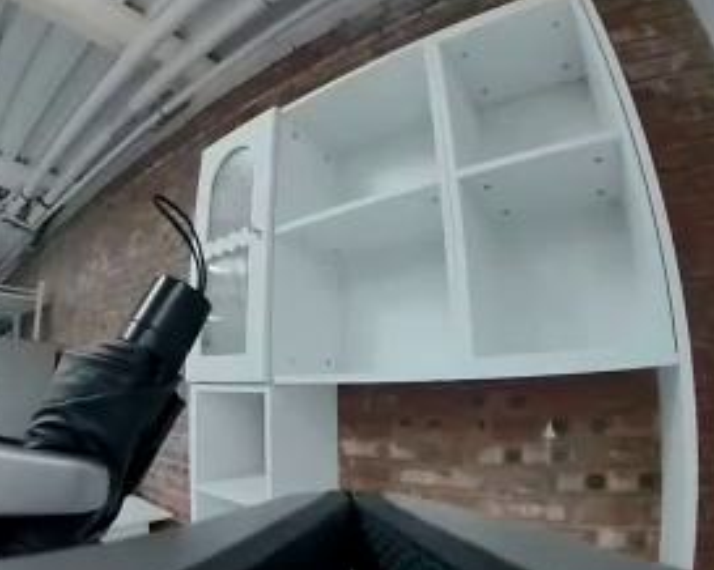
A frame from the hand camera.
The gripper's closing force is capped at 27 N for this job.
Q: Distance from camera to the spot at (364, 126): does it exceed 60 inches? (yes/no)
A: No.
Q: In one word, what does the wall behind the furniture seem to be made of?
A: Brick
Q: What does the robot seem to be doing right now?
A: It seems to be handling a folded black umbrella near a white cabinet.
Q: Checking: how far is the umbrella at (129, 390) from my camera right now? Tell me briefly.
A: I'd say 6.8 inches.
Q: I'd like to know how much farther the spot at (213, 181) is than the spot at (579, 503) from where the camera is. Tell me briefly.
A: About 13.0 inches further away.
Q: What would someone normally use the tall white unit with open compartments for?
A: Storing or displaying things
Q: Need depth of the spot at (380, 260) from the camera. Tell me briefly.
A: 37.2 inches or so.
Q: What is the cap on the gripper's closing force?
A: 27 N
